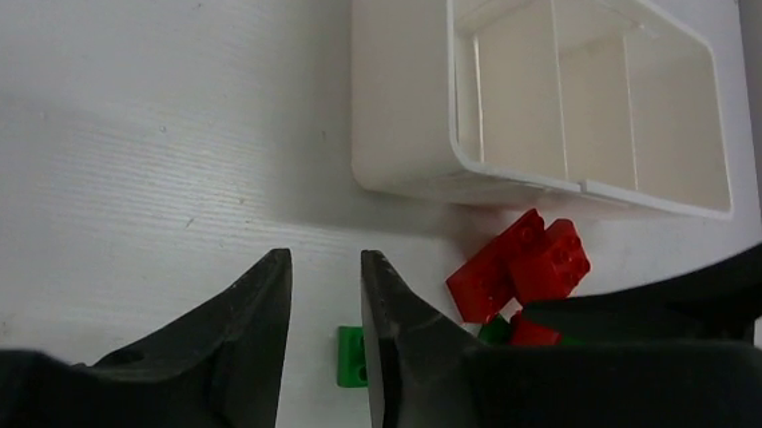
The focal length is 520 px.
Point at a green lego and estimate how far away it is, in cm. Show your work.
Location: (352, 375)
Opposite edges: (352, 327), (352, 387)
Span in pixels = 387 - 327 = 60 px
Actual span ~ 3.0 cm
Distance from the camera = focal length * actual span / span in pixels = 520 * 3.0 / 60 = 26.0 cm
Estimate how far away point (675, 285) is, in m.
0.218
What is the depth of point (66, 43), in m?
0.222
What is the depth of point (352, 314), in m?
0.288
